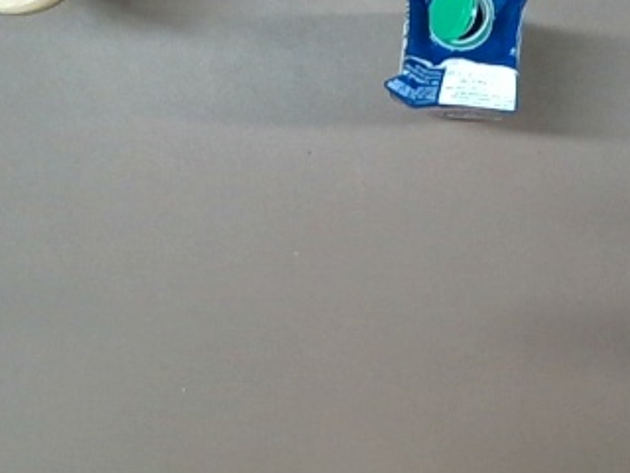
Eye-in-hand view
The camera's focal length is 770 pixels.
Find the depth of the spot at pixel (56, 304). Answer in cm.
67 cm
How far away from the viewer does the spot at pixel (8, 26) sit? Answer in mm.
640 mm
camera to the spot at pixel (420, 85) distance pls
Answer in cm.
39 cm
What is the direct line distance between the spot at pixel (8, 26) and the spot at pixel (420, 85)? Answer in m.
0.39 m
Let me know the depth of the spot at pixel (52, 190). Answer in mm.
655 mm
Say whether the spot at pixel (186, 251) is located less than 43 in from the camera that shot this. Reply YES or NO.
YES
